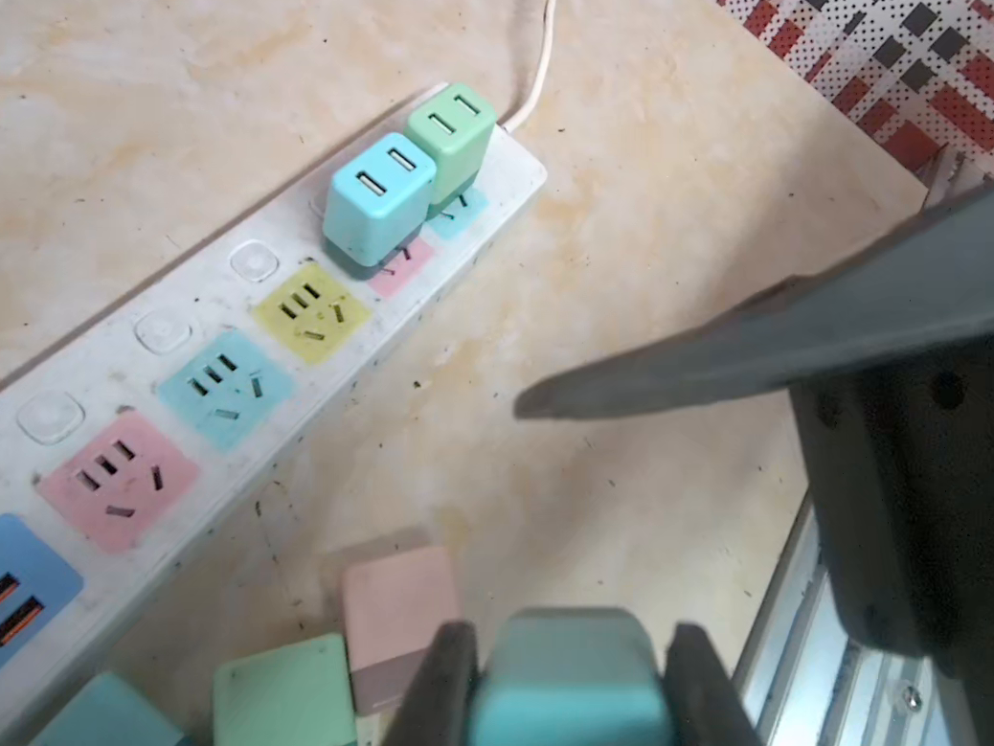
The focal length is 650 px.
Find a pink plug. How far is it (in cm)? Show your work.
Position in the image: (398, 615)
Endpoints: (345, 639), (453, 621)
Apparent size = √((453 − 345)² + (639 − 621)²) = 109 px
True size ≈ 3.7 cm
Distance = focal length × true size / apparent size = 650 × 3.7 / 109 = 22.1 cm
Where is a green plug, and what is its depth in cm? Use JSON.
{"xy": [284, 734], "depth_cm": 20.1}
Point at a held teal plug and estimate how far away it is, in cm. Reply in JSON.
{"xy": [569, 742], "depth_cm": 7.4}
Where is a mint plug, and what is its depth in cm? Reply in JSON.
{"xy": [452, 131], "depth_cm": 27.6}
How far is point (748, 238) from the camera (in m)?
0.43
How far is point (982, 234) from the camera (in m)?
0.09
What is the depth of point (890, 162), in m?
0.54
